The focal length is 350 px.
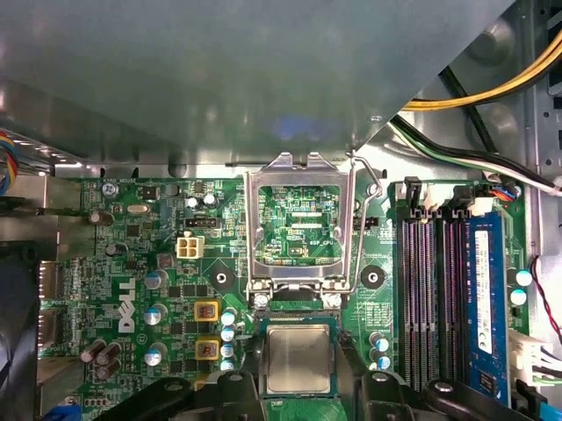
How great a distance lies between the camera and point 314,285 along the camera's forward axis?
0.555 ft

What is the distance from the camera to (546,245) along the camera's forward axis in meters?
0.184

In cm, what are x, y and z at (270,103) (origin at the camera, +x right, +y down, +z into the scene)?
(-0.3, -3.1, 9.7)

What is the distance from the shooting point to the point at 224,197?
0.573 feet

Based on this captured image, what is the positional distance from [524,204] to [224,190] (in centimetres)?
15.8

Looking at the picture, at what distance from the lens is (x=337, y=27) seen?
6.1cm

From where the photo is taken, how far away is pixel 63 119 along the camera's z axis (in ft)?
0.362

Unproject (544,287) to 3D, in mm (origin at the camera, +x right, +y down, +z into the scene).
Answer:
(142, 39, 184)

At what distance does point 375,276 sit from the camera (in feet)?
0.572

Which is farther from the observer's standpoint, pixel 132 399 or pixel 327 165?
pixel 327 165

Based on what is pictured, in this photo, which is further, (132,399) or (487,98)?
(487,98)

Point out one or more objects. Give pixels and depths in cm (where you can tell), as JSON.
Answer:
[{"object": "motherboard", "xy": [133, 264], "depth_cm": 17.0}, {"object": "memory stick", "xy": [487, 299], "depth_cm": 15.2}, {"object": "cpu", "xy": [299, 358], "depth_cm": 16.5}, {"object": "loose cables", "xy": [493, 93]}, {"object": "small capacitors", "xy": [226, 318], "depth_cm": 16.5}]

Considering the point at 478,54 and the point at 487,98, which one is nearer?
the point at 487,98

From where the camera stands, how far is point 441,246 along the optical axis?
0.173 m

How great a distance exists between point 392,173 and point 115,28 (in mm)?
155

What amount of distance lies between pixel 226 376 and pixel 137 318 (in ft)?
0.260

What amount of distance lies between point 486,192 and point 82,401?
22.3 centimetres

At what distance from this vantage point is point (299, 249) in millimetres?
175
